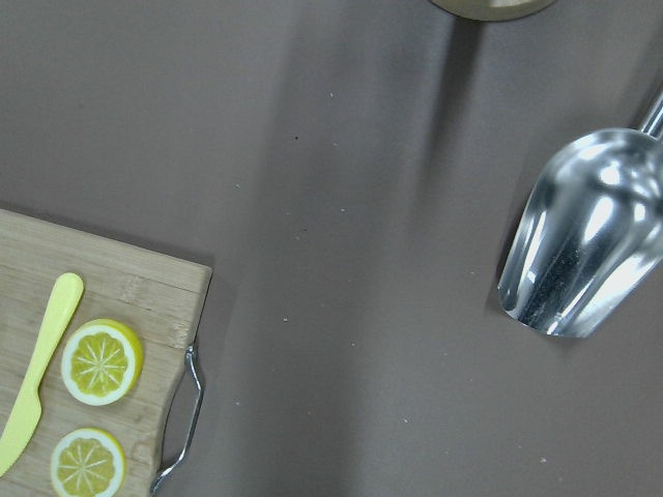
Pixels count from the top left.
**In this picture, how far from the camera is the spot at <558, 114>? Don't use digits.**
Thirty-six centimetres

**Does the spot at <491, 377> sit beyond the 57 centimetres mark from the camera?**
No

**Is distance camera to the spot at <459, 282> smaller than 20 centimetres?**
No

